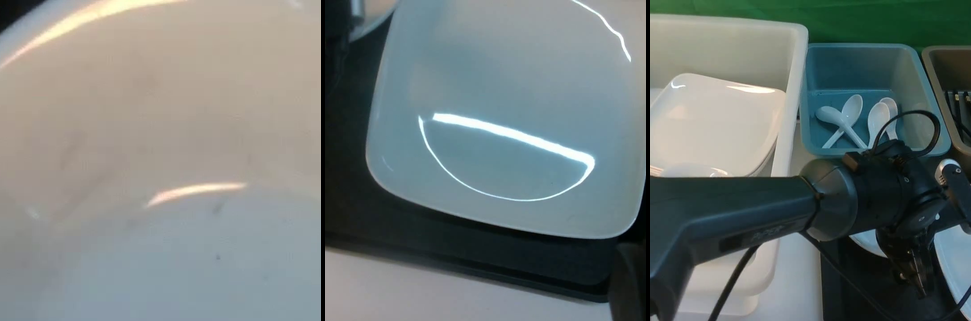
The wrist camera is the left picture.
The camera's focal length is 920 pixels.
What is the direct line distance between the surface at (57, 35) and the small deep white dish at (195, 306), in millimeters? 45 millimeters
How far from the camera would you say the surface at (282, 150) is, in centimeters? 13.4 centimeters
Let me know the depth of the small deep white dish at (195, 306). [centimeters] 14.3 centimeters
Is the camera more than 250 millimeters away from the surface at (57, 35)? no
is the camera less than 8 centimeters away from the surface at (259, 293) no
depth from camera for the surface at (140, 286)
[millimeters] 145 millimeters
